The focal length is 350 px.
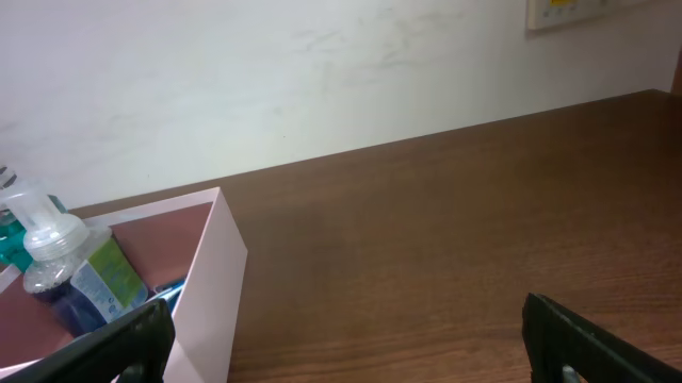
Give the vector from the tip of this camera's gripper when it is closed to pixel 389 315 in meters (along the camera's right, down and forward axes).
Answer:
(0.045, 0.074, 0.204)

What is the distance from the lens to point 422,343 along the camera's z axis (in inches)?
10.63

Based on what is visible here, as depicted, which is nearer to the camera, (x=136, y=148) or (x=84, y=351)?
(x=84, y=351)

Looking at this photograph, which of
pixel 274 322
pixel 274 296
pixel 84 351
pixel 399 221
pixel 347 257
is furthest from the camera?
pixel 399 221

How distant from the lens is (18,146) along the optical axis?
23.74 inches

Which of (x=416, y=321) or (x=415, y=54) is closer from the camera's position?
(x=416, y=321)

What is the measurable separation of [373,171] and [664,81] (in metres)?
0.537

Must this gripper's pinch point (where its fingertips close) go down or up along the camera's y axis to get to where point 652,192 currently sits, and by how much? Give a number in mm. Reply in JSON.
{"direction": "up", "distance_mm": 33}

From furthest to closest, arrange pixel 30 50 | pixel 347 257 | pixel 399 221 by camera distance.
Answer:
pixel 30 50
pixel 399 221
pixel 347 257

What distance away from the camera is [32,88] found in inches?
22.00

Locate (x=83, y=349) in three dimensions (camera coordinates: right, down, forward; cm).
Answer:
(-4.9, 3.1, 6.6)

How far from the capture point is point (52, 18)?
1.680 ft

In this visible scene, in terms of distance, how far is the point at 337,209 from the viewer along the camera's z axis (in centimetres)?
46.3

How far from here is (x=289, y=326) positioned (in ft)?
1.018

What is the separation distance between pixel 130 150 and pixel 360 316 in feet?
1.747

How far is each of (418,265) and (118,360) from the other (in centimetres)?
30.2

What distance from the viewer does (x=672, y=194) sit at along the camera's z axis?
1.175ft

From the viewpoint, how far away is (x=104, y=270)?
0.312 m

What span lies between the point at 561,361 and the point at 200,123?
0.615 meters

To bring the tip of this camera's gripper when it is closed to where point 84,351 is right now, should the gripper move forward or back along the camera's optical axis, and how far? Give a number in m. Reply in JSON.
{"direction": "back", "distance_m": 0.030}

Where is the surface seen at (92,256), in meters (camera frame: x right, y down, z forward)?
(-0.216, 0.059, 0.301)

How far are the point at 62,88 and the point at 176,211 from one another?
37.7cm

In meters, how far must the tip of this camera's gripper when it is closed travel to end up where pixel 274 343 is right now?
0.231

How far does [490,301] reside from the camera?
29.1cm

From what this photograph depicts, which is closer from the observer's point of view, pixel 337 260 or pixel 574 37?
pixel 337 260

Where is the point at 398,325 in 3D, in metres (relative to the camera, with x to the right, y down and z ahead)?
(0.050, 0.113, 0.289)

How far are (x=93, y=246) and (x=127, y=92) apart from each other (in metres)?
0.360
